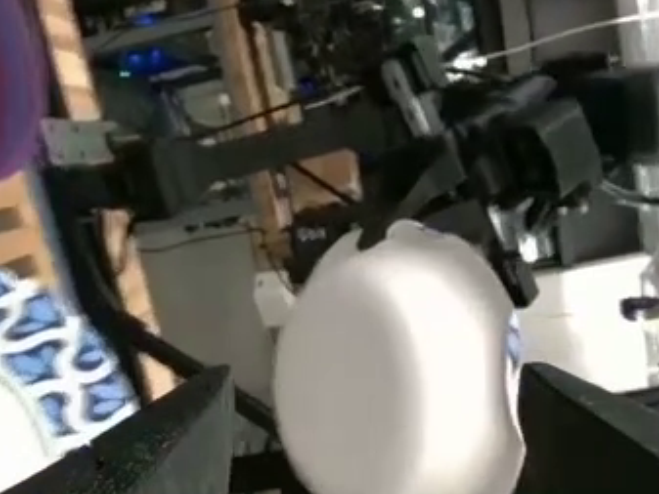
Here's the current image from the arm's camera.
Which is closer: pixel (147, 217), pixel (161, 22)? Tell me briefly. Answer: Of pixel (147, 217) and pixel (161, 22), the lower depth value goes to pixel (147, 217).
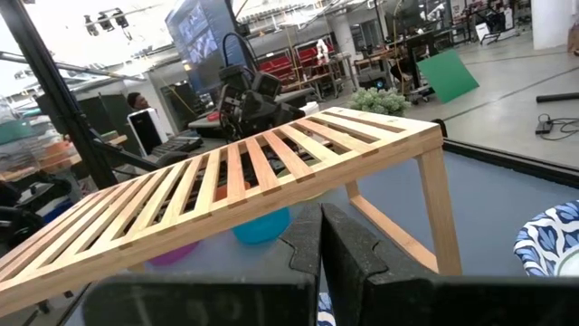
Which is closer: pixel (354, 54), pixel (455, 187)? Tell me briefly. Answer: Of pixel (354, 54) and pixel (455, 187), the lower depth value goes to pixel (455, 187).
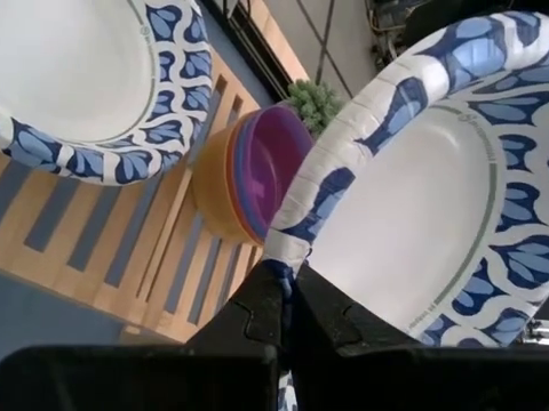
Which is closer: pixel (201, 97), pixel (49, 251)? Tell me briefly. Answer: Of pixel (201, 97) and pixel (49, 251), the lower depth value goes to pixel (49, 251).
